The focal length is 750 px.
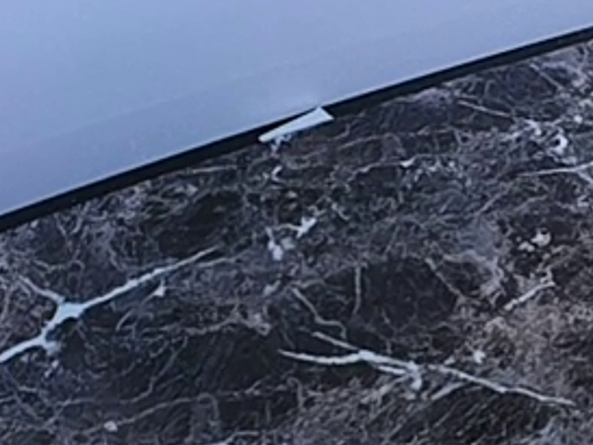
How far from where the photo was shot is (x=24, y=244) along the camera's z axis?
47.3cm

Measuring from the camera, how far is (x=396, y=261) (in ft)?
1.538

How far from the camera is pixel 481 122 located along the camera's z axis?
56.6 cm

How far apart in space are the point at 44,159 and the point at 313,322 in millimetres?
224

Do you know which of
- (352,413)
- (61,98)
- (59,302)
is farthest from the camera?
(61,98)

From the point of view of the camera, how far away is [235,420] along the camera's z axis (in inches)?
15.38

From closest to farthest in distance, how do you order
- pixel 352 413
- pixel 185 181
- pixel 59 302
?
pixel 352 413, pixel 59 302, pixel 185 181

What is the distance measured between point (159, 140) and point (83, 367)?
19.7cm

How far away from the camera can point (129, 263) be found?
463mm

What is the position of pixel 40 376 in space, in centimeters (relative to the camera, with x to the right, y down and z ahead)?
(-14.7, 8.9, 40.5)

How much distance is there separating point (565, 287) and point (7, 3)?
1.277 feet

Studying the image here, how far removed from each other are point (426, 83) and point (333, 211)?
19.0 centimetres

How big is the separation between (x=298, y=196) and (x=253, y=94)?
0.101 meters

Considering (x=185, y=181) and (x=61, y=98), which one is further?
(x=185, y=181)

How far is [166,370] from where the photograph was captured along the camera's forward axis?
0.411 metres

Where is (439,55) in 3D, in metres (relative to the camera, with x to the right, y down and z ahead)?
(0.125, -0.145, 0.630)

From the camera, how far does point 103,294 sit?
1.467ft

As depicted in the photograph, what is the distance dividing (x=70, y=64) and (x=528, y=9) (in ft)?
1.355

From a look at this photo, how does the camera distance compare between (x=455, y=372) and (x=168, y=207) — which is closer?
(x=455, y=372)

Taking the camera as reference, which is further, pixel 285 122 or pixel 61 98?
pixel 285 122

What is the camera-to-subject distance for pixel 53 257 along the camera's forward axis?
1.525 ft

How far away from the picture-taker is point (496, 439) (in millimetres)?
383

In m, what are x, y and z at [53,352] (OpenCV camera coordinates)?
(-0.142, 0.076, 0.416)
